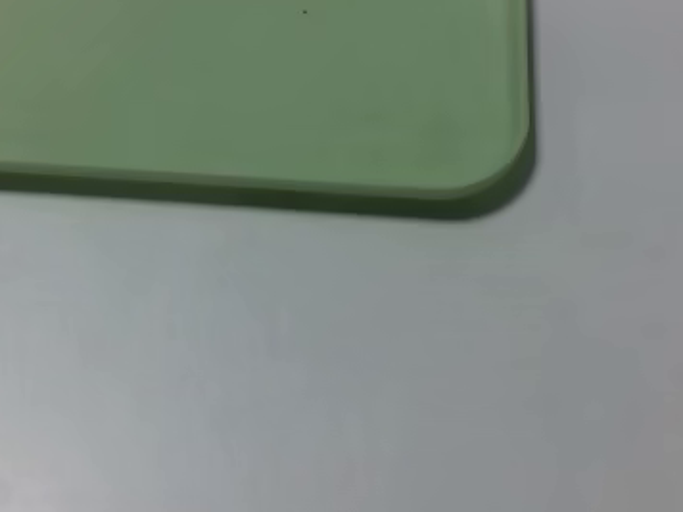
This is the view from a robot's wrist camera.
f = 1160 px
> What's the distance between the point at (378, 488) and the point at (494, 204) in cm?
I'd say 11.3 cm.
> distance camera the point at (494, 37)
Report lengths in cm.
45.8 cm from the camera.
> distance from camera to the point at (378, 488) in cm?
Maybe 37.2 cm.
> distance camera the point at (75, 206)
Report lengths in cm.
Around 41.9 cm.
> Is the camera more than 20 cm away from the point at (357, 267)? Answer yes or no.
yes
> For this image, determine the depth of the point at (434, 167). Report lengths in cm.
Its depth is about 42.7 cm.
